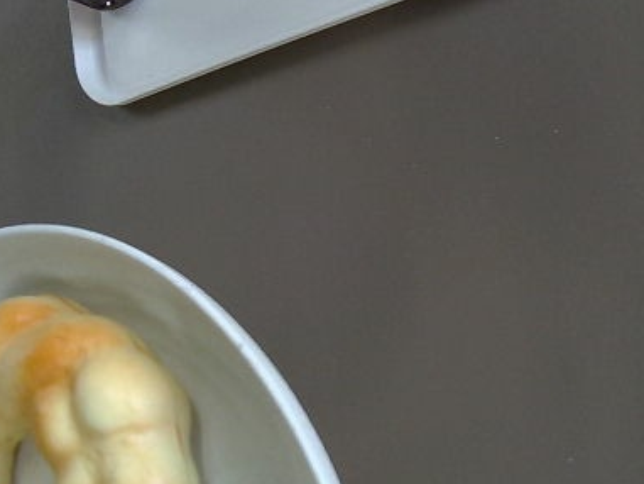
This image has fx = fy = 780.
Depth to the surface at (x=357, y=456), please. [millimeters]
About 394 mm.
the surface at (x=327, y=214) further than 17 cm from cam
yes
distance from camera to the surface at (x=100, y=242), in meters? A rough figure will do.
Close to 0.19 m.
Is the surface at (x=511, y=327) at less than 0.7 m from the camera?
yes
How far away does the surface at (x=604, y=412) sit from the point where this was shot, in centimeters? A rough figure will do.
The surface at (x=604, y=412) sits about 33 cm away.
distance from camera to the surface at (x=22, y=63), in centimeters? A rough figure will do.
The camera is 54 cm from the surface at (x=22, y=63).
